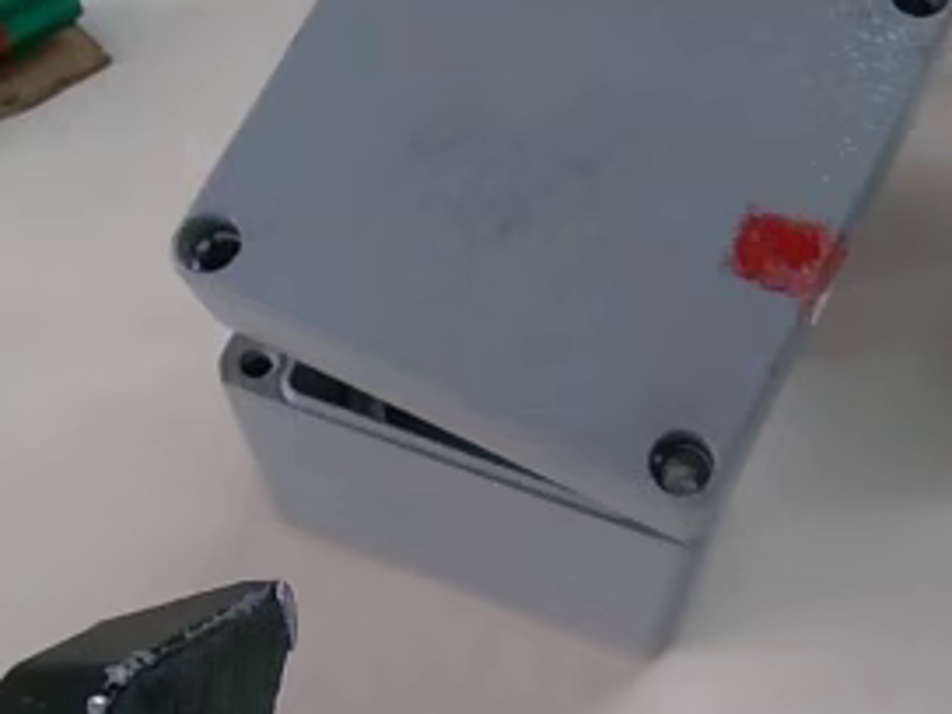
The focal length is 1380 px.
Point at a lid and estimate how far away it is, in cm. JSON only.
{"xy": [561, 141], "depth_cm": 16.9}
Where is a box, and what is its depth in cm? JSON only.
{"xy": [449, 512], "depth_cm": 19.4}
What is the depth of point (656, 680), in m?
0.220
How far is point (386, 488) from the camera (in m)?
0.195
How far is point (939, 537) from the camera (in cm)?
23.5
